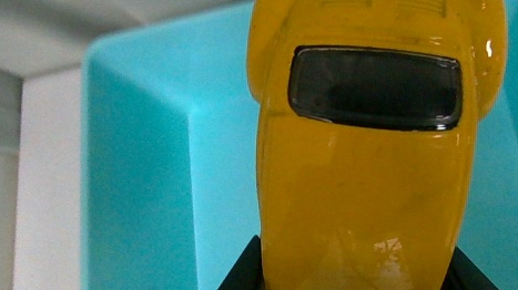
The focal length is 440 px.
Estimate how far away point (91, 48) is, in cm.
23.6
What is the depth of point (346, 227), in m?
0.072
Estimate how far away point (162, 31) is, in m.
0.229
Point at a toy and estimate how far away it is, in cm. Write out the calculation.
Pixel: (372, 118)
Edges: (260, 116), (475, 129)
Size in the image = sqrt((475 - 260)^2 + (129 - 116)^2) = 215 px
Actual size: about 3.4 cm
Distance = focal length * actual size / size in the image = 440 * 3.4 / 215 = 7.0 cm
